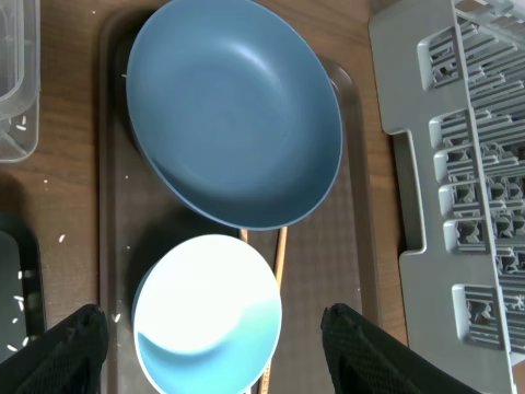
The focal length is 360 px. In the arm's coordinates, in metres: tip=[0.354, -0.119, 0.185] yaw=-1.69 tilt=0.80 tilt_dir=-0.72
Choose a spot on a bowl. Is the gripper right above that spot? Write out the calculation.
Bowl: at (206, 308)
Going straight down, the gripper lands at: (79, 283)
Error right in the image: about 0.100 m
Error up in the image: about -0.021 m
Image right, in the arm's axes = (cos(yaw), sin(yaw)) = (cos(-1.69), sin(-1.69)) = (-0.119, -0.993)
Image up, in the arm's axes = (-sin(yaw), cos(yaw)) = (0.993, -0.119)
Move = error right * image right + error up * image up = 0.100 * (-0.119, -0.993) + (-0.021) * (0.993, -0.119) = (-0.033, -0.097) m
Target = tip + move = (0.354, -0.119) + (-0.033, -0.097) = (0.321, -0.216) m
Distance to move = sqrt((-0.033)^2 + (-0.097)^2) = 0.102 m
Lined up (within 0.02 m)? 0.102 >= 0.02, so no
